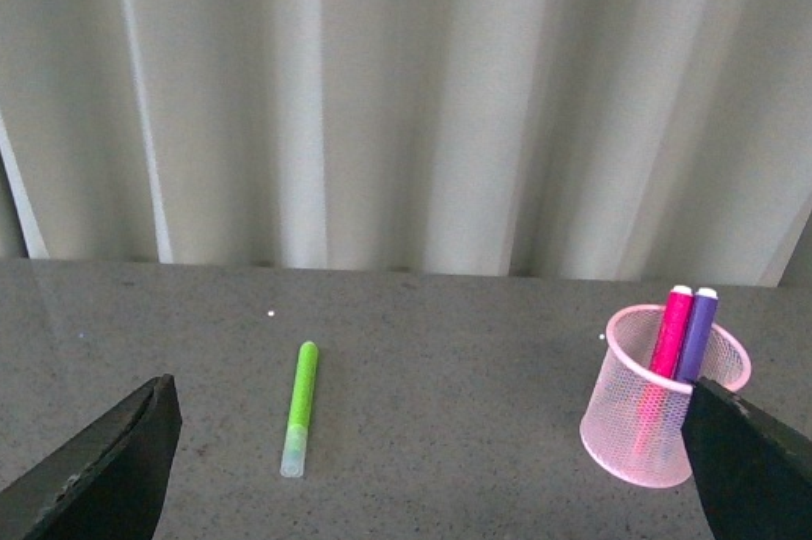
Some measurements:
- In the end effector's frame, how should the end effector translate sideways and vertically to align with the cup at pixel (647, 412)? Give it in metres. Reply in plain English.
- The in-plane displacement from the gripper axis to the cup at pixel (647, 412) amounts to 0.171 m right and 0.209 m down.
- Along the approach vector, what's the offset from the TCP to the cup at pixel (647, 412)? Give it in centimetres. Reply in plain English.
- In the pointing direction, the distance still to close between the jaws and the cup at pixel (647, 412) is 22.5 cm.
